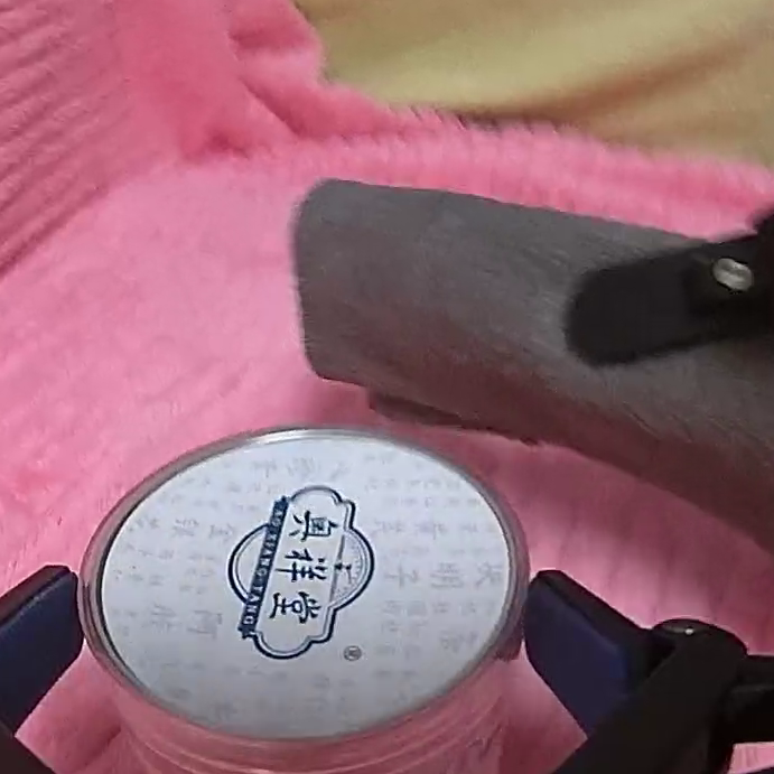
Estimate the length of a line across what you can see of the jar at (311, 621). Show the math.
Physical size ≈ 6.9 cm
Edge pixels: (82, 607), (520, 635)
Apparent size = √((520 - 82)² + (635 - 607)²) = 439 px
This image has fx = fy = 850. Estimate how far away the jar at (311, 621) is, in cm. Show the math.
Depth = focal length × physical size / apparent size = 850 × 6.9 / 439 = 13.4 cm
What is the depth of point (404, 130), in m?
0.537
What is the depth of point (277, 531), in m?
0.141
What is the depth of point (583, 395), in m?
0.173
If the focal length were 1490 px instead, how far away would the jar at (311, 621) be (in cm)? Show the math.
Depth = focal length × physical size / apparent size = 1490 × 6.9 / 439 = 23.4 cm
